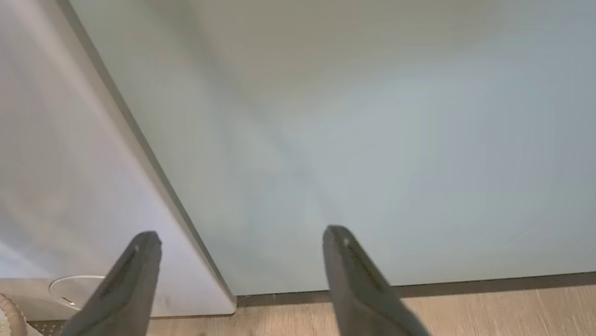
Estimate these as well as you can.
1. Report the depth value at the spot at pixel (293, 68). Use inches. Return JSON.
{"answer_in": 6.7}
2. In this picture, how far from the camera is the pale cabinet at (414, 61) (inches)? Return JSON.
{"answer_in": 6.8}
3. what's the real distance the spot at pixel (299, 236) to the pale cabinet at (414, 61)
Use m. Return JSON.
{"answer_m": 0.147}
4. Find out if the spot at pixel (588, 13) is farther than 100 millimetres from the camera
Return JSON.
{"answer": true}
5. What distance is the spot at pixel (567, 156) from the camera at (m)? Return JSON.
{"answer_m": 0.227}
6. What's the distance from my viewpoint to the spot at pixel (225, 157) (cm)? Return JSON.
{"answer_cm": 21.0}
